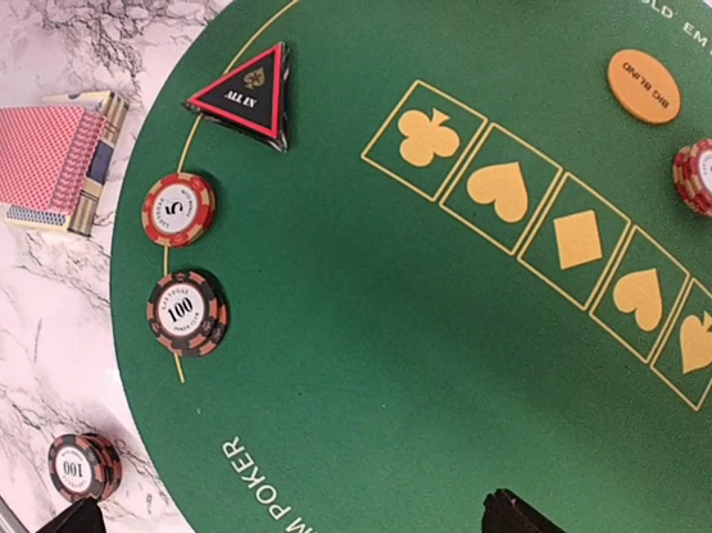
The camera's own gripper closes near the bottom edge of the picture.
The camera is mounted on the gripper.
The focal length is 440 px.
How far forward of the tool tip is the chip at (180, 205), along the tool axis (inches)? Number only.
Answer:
6.2
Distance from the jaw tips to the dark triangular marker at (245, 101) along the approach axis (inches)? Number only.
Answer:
7.1
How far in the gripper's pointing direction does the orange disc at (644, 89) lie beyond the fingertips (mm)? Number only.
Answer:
146
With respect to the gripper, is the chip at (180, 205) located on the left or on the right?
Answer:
left
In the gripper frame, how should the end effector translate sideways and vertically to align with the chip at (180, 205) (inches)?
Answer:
left: 2.3 / up: 1.5
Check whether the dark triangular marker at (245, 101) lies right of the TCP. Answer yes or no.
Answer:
no
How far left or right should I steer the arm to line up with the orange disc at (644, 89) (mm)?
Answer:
right: 199
